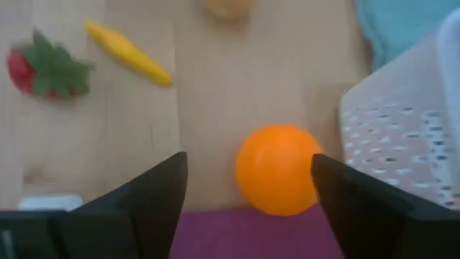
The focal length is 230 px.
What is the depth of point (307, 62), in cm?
18.0
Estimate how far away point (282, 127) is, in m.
0.134
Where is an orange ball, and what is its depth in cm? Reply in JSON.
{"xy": [277, 151], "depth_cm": 12.3}
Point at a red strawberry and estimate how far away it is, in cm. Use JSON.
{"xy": [48, 75], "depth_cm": 13.1}
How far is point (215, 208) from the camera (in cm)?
15.4
